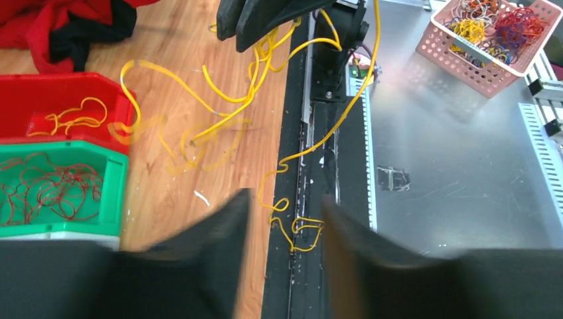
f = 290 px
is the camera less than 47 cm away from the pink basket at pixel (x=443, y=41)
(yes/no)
No
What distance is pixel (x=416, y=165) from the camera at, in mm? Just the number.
512
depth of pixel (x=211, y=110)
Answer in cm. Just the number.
51.4
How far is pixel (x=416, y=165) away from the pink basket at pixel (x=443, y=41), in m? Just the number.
0.281
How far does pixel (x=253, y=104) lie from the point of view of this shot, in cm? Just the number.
53.5
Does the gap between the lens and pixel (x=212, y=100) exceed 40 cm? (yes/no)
Yes
